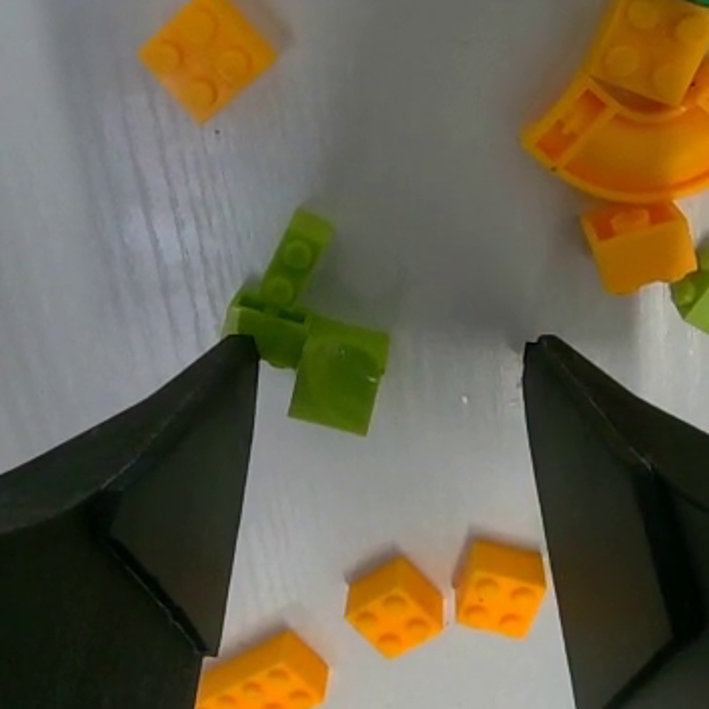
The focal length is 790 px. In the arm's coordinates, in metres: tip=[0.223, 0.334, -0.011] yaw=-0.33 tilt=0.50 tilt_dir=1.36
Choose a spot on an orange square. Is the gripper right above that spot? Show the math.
Orange square: at (209, 51)
Spot straight below the gripper: (389, 343)
Error right in the image ≈ -0.029 m
Error up in the image ≈ 0.057 m
Image right, in the arm's axes = (cos(yaw), sin(yaw)) = (cos(-0.33), sin(-0.33)) = (0.946, -0.324)
Image up, in the arm's axes = (-sin(yaw), cos(yaw)) = (0.324, 0.946)
Move = error right × image right + error up × image up = -0.029 × (0.946, -0.324) + 0.057 × (0.324, 0.946) = (-0.009, 0.063) m
Target = tip + move = (0.223, 0.334) + (-0.009, 0.063) = (0.214, 0.397) m
Distance to move = √((-0.009)² + 0.063²) = 0.064 m
Lined up (within 0.02 m)? 0.064 ≥ 0.02, so no
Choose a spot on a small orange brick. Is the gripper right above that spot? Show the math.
Small orange brick: at (501, 579)
Spot straight below the gripper: (389, 343)
Error right in the image ≈ 0.024 m
Error up in the image ≈ -0.054 m
Image right, in the arm's axes = (cos(yaw), sin(yaw)) = (cos(-0.33), sin(-0.33)) = (0.946, -0.324)
Image up, in the arm's axes = (-sin(yaw), cos(yaw)) = (0.324, 0.946)
Move = error right × image right + error up × image up = 0.024 × (0.946, -0.324) + (-0.054) × (0.324, 0.946) = (0.005, -0.059) m
Target = tip + move = (0.223, 0.334) + (0.005, -0.059) = (0.228, 0.275) m
Distance to move = √(0.005² + (-0.059)²) = 0.059 m
Lined up (within 0.02 m)? 0.059 ≥ 0.02, so no
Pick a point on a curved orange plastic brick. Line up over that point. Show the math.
Curved orange plastic brick: at (631, 151)
Spot straight below the gripper: (389, 343)
Error right in the image ≈ 0.041 m
Error up in the image ≈ 0.040 m
Image right, in the arm's axes = (cos(yaw), sin(yaw)) = (cos(-0.33), sin(-0.33)) = (0.946, -0.324)
Image up, in the arm's axes = (-sin(yaw), cos(yaw)) = (0.324, 0.946)
Move = error right × image right + error up × image up = 0.041 × (0.946, -0.324) + 0.040 × (0.324, 0.946) = (0.052, 0.025) m
Target = tip + move = (0.223, 0.334) + (0.052, 0.025) = (0.275, 0.359) m
Distance to move = √(0.052² + 0.025²) = 0.058 m
Lined up before the move (within 0.02 m)? 0.058 ≥ 0.02, so no
